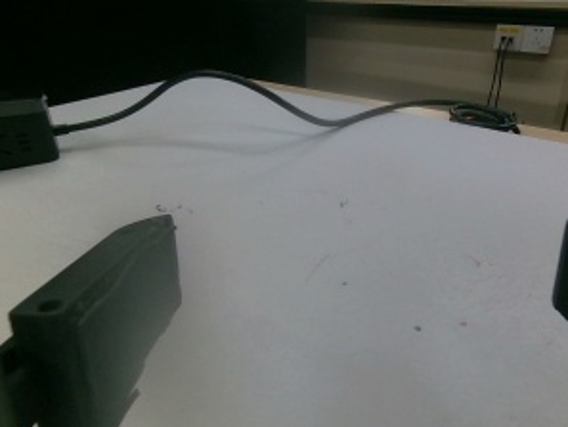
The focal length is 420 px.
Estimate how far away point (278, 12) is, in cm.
138.7
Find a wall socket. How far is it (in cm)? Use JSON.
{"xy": [524, 39], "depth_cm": 132.7}
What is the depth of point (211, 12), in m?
1.16
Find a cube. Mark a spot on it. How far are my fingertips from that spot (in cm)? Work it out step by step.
Where the fingertips would meet: at (361, 228), depth ~ 11.2 cm
Cube: at (10, 134), depth ~ 34.6 cm
Forward = object depth - fingertip depth = 34.6 - 11.2 = 23.4 cm
Right of the fingertips ~ -27.5 cm
Down from the fingertips ~ -6.5 cm
Distance = sqrt(forward**2 + right**2 + down**2) = sqrt(23.4**2 + (-27.5)**2 + (-6.5)**2) = 36.7 cm
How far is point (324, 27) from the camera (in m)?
1.72
